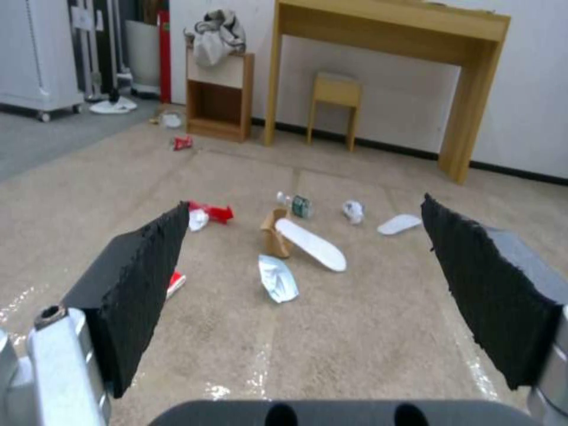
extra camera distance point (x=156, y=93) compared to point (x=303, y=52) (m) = 0.36
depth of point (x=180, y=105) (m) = 2.40
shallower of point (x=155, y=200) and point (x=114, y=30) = point (x=155, y=200)
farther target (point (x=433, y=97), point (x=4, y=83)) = point (x=433, y=97)
